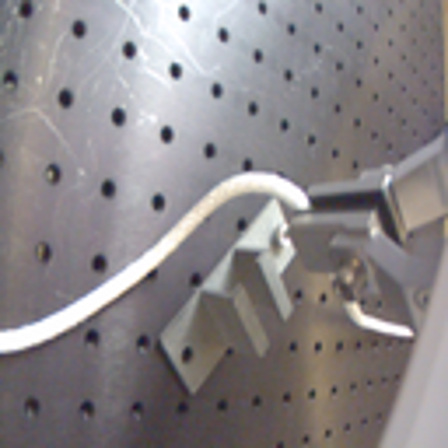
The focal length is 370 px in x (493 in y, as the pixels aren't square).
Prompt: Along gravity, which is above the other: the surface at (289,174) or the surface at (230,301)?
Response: The surface at (230,301)

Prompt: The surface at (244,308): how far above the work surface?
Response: 29 millimeters

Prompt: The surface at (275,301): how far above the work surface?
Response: 28 millimeters

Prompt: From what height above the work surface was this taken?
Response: 153 millimeters

